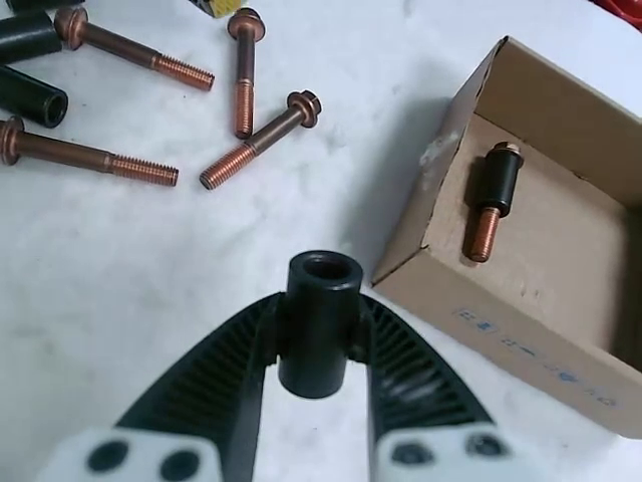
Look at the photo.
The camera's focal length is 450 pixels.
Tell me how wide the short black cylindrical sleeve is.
That'd be about 19 millimeters.
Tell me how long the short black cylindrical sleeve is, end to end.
It's about 41 millimeters long.
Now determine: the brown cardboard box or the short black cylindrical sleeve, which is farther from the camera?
The brown cardboard box, I'd say.
